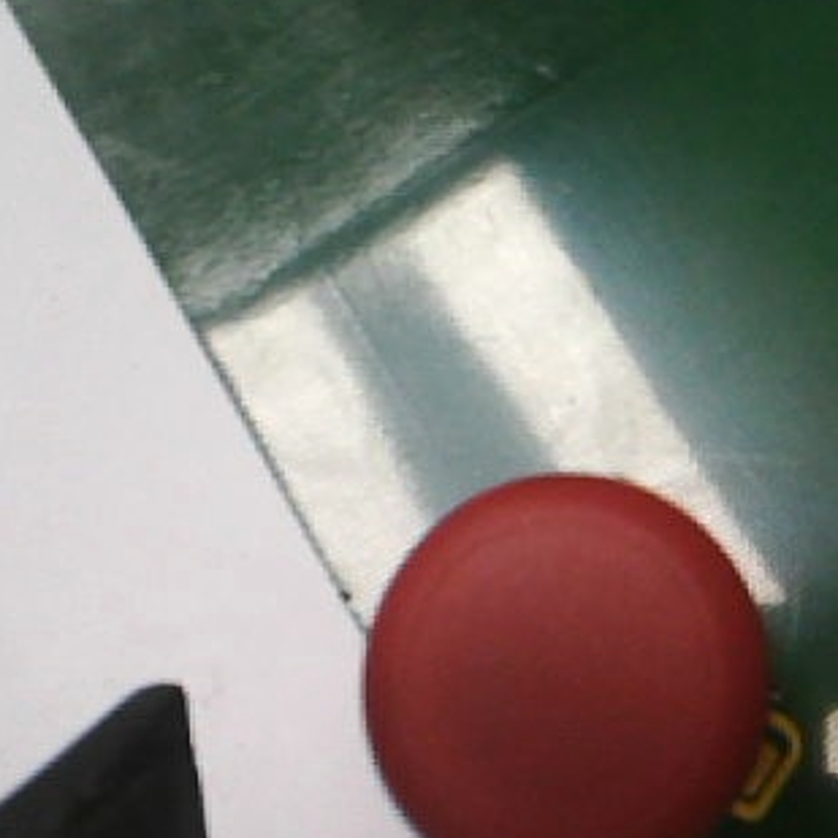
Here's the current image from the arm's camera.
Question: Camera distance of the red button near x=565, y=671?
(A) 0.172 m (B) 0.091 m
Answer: (B) 0.091 m

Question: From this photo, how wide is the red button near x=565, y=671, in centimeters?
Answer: 2.8 cm.

